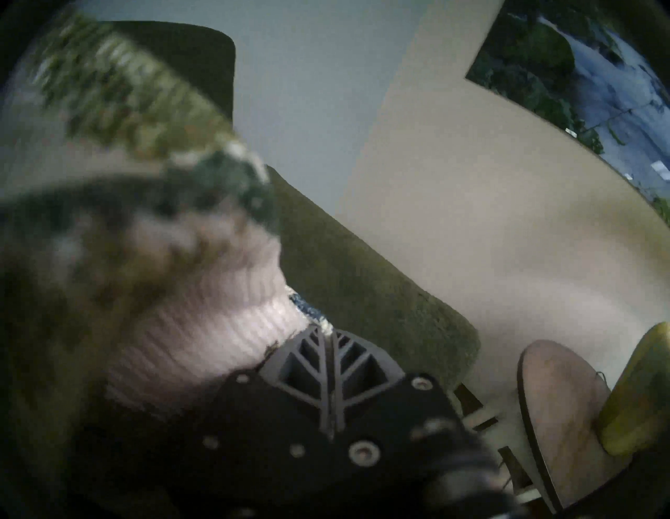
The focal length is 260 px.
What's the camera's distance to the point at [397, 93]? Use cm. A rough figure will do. ~115 cm
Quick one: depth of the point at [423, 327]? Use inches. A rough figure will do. ~10 in
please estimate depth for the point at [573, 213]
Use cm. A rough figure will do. ~78 cm
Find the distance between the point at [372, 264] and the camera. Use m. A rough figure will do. ~0.29 m
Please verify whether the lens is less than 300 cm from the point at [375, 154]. Yes
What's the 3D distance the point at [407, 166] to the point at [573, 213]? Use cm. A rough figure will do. ~72 cm
